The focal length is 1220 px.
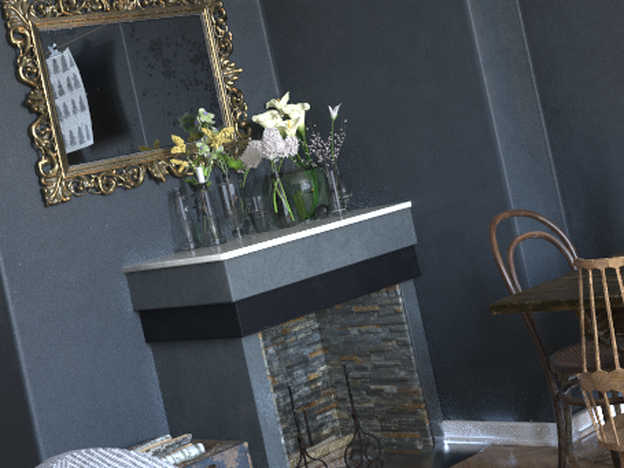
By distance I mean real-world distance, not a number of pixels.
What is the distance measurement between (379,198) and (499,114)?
0.69 m

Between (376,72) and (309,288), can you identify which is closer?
(309,288)

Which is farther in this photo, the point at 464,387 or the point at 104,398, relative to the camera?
the point at 464,387

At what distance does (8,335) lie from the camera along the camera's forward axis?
4.32m

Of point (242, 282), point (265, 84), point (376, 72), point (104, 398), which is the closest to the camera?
point (242, 282)

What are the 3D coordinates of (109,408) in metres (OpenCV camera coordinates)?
(-0.75, 0.64, 4.53)

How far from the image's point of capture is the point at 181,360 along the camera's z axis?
456 centimetres

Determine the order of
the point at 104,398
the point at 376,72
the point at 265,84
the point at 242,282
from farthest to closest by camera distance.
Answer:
the point at 265,84 > the point at 376,72 > the point at 104,398 > the point at 242,282

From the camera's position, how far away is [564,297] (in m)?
3.30

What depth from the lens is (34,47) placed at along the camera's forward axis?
4.41m

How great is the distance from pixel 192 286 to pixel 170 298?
0.15 m

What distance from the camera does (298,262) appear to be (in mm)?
4429

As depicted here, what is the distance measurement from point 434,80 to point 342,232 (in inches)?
26.9

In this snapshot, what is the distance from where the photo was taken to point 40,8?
4.45 meters

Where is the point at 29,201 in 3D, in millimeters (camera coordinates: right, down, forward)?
(-1025, -119, 4380)

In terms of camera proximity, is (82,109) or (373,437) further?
(373,437)

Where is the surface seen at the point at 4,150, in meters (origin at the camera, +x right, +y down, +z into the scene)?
(-1.11, -0.30, 4.33)

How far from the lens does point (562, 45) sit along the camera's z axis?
180 inches

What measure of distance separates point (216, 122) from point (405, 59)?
2.73ft

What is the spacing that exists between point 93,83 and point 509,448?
2.09 metres

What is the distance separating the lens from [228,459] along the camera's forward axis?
4.14 m

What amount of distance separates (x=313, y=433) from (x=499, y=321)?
3.27 feet

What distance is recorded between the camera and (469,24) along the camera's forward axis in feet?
14.7
